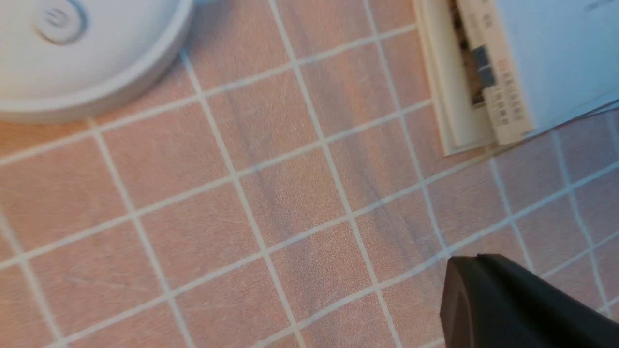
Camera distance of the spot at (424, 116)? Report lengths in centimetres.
23.7 centimetres

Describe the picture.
A close view looks down on a brownish-pink tiled surface with a rounded white object at the top left, a pale boxy object at the top right and a dark gripper part at the bottom right.

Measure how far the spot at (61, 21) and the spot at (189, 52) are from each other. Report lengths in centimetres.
5.7 centimetres

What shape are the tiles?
The tiles look square.

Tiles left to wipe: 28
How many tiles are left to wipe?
28 tiles left

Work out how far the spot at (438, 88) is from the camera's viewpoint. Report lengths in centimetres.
23.6 centimetres

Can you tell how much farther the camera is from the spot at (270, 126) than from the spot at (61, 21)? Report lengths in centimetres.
6.0 centimetres

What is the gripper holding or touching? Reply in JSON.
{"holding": null, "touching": null}

